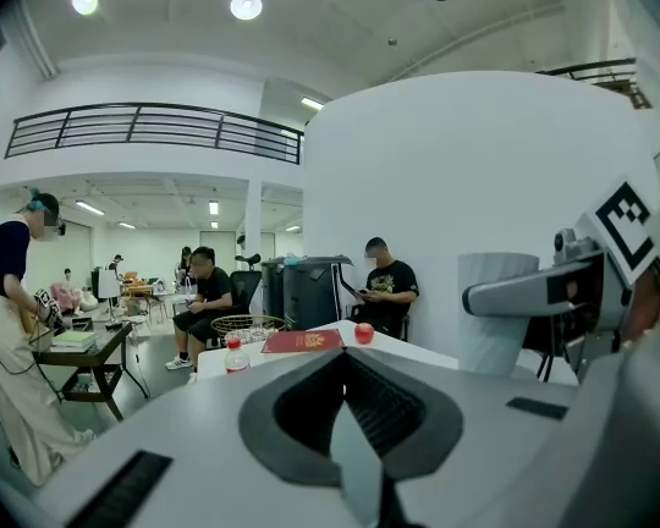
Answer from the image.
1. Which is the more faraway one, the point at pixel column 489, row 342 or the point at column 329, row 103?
point at column 329, row 103
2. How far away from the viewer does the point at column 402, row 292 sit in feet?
4.5
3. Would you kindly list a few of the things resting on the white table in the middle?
Plastic bottle, wire basket, red flat item, red round object
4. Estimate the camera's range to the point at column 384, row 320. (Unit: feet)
4.3
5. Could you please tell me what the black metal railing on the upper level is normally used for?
Keeping people from falling
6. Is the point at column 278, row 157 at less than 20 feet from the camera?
yes
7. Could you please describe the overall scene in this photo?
This is a wide-angle view of a bright, white indoor space with a high ceiling and a large curved wall. Gripper parts are visible in the foreground, and several people are sitting or standing around the room. There are also tables, chairs and large dark bins.
